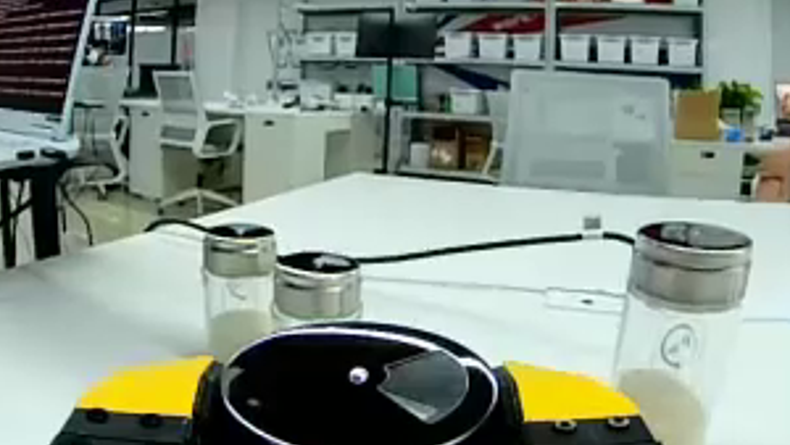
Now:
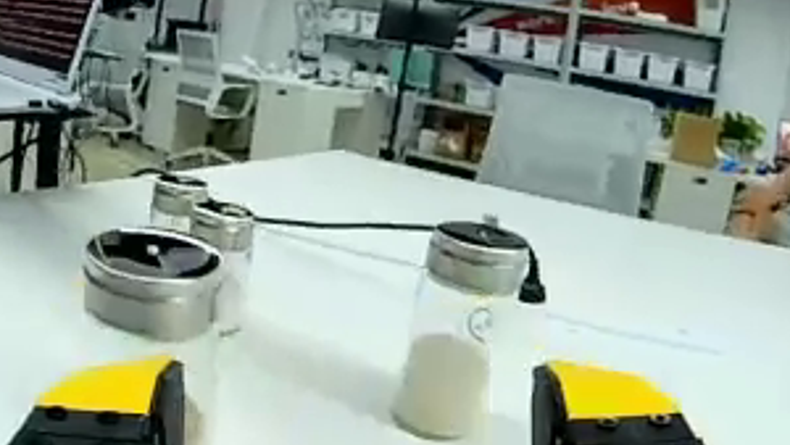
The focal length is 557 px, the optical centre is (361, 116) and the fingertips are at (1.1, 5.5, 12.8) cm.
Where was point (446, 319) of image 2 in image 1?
[645, 348]
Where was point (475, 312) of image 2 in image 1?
[671, 331]
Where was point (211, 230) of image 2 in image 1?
[308, 293]
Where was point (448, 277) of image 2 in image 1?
[663, 295]
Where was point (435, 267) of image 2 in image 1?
[646, 284]
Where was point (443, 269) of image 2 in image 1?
[659, 285]
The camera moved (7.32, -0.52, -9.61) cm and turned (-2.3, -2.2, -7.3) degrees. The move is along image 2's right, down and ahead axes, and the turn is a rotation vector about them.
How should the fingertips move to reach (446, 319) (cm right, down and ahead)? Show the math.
In image 1: (645, 348)
Lens distortion: too large to triangulate
Depth by eye ≈ 28.2 cm
Right of the camera ≈ 4.5 cm
Down from the camera ≈ 10.9 cm
From the fingertips = (right, down, depth) − fingertips = (4.5, 10.9, 28.2) − (1.1, 5.5, 12.8) = (3.4, 5.4, 15.4) cm
Between the fingers? no
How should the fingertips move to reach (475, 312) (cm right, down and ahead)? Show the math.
In image 1: (671, 331)
Lens distortion: too large to triangulate
Depth by eye ≈ 27.7 cm
Right of the camera ≈ 6.0 cm
Down from the camera ≈ 10.3 cm
From the fingertips = (right, down, depth) − fingertips = (6.0, 10.3, 27.7) − (1.1, 5.5, 12.8) = (4.9, 4.8, 14.9) cm
Between the fingers? no
